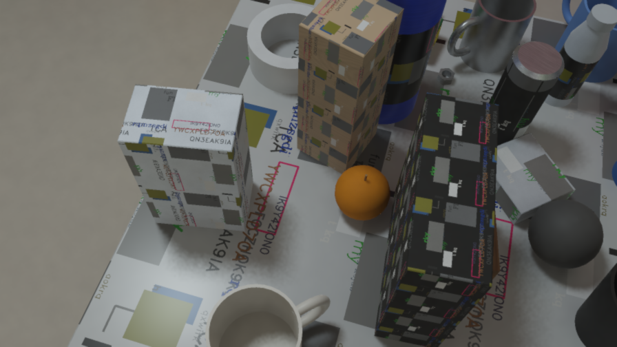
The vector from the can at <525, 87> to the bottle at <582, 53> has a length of 0.11 m.
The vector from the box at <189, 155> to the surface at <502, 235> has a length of 0.36 m.
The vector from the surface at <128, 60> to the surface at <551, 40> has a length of 1.41 m.
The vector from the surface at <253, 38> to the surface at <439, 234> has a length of 0.39 m.
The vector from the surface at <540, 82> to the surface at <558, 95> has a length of 0.15 m.
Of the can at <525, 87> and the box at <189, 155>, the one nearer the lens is the box.
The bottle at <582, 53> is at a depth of 0.65 m.
